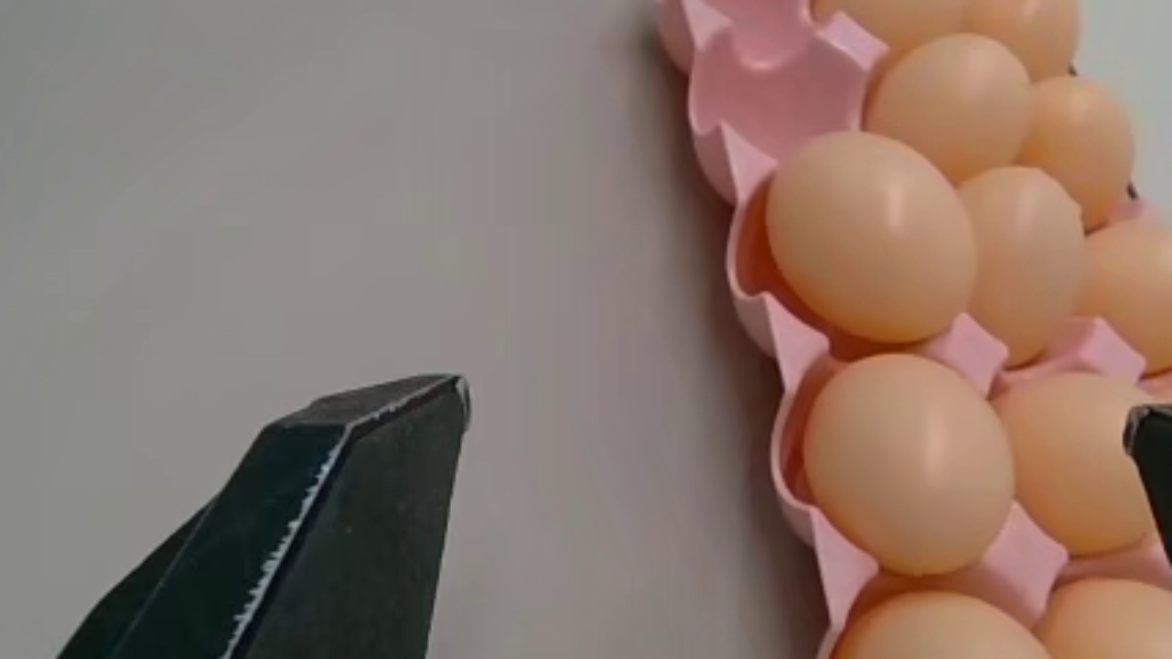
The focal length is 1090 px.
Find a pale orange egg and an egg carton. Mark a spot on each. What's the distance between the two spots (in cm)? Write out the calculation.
Pale orange egg: pixel (865, 221), depth ~ 21.8 cm
Egg carton: pixel (780, 81), depth ~ 26.4 cm
Gap across the image ~ 4.2 cm
Depth gap = 26.4 - 21.8 = 4.6 cm
Straight-line distance = sqrt(gap across the image**2 + depth gap**2) = sqrt(4.2**2 + 4.6**2) = 6.2 cm
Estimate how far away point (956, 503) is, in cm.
19.6
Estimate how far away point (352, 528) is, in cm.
7.2
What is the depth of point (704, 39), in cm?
24.9
